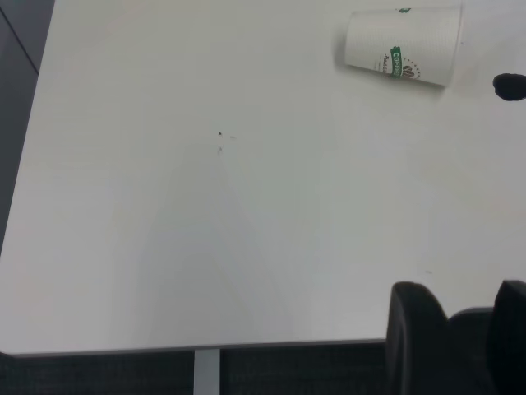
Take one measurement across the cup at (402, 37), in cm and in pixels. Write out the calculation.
Physical size ≈ 11.8 cm
Opposite edges: (348, 30), (458, 46)
Apparent size = √((458 - 348)² + (46 - 30)²) = 111 px
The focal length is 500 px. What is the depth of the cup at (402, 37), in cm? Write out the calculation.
Depth = focal length · physical size / apparent size = 500 · 11.8 / 111 = 53.2 cm
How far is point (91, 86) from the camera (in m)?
0.59
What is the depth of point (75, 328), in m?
0.46
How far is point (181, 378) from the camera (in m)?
1.31
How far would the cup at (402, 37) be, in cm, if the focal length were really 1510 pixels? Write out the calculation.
Depth = focal length · physical size / apparent size = 1510 · 11.8 / 111 = 160.5 cm
